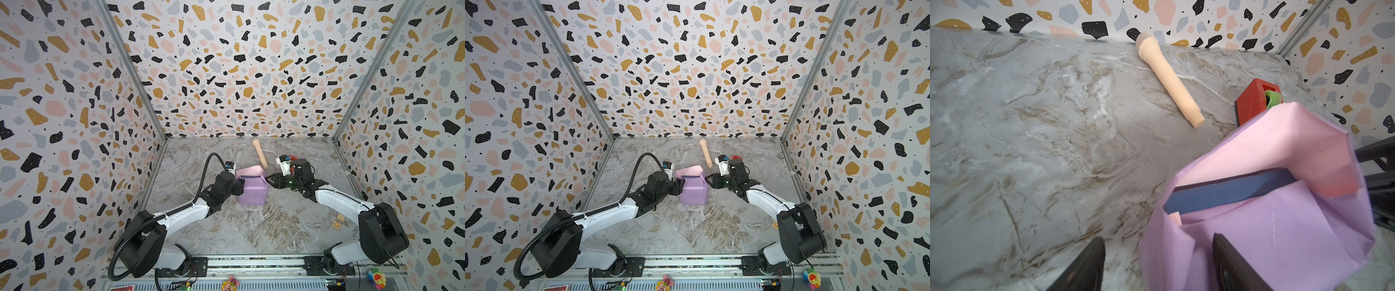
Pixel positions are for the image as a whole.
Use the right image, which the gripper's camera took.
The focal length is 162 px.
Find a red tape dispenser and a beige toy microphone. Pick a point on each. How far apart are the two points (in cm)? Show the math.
Red tape dispenser: pixel (1251, 103), depth ≈ 32.7 cm
Beige toy microphone: pixel (1169, 81), depth ≈ 32.7 cm
Difference in the image plane ≈ 17.0 cm
Depth difference = 32.7 − 32.7 = 0.0 cm
Distance = √(difference in the image plane² + depth difference²) = √(17.0² + 0.0²) = 17.0 cm
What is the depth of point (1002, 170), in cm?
20.8
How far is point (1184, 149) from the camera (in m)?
0.29
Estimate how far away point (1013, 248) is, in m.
0.18
